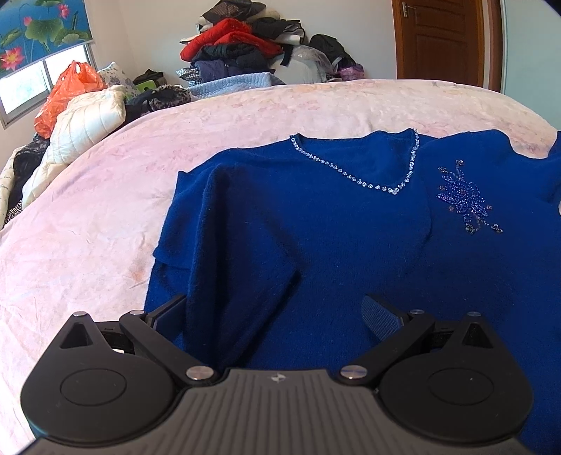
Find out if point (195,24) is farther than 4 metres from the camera Nope
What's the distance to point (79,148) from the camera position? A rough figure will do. Approx. 62 centimetres
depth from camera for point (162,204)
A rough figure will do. Approx. 30 centimetres
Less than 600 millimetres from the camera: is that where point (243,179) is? Yep
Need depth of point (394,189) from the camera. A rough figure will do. Approx. 25 centimetres
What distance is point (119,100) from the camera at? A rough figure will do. Approx. 68 centimetres
